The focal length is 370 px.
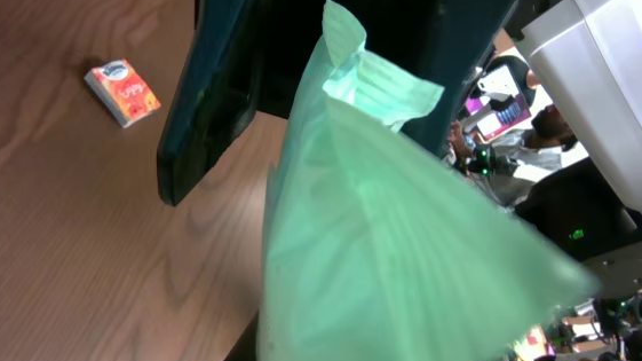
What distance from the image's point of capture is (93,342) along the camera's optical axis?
330 mm

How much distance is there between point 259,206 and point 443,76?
1.810ft

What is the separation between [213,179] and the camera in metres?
0.554

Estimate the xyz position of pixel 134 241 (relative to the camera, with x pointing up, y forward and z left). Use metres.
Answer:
(-0.068, 0.405, 0.209)

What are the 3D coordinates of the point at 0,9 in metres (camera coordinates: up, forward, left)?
(0.186, 0.387, 0.349)

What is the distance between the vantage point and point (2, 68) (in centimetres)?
36.3

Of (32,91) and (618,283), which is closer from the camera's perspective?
(618,283)

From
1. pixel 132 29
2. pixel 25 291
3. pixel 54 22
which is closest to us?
pixel 25 291

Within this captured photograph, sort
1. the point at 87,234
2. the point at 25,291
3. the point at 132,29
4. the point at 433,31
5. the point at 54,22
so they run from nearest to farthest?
the point at 433,31 → the point at 25,291 → the point at 87,234 → the point at 54,22 → the point at 132,29

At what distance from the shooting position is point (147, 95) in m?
0.459

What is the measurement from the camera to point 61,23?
444 millimetres

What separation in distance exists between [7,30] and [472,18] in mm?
491

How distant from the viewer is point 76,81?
1.401ft

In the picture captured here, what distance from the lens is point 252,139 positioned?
0.685 m

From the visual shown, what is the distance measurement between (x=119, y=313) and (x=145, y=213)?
117 mm

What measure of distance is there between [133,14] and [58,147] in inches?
11.20

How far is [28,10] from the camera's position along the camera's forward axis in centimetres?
41.3

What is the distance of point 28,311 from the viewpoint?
0.299 meters

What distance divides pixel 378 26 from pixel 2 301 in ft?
1.169

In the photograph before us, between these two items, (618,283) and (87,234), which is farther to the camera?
(87,234)

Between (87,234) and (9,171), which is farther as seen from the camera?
(87,234)

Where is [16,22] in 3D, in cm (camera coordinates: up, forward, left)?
(17.6, 39.7, 33.9)

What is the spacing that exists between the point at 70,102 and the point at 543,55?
0.454m
